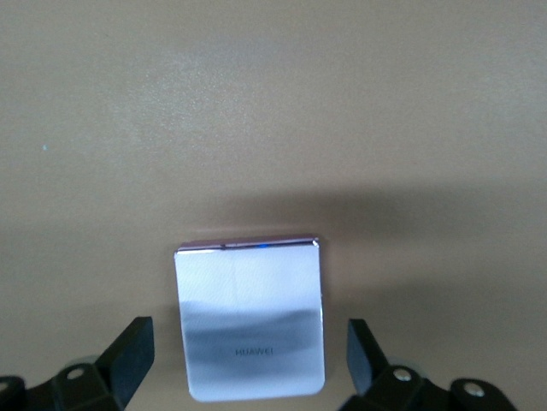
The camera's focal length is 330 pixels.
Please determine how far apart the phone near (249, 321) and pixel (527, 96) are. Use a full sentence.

The distance from the phone near (249, 321) to pixel (527, 96) is 18.5 cm.

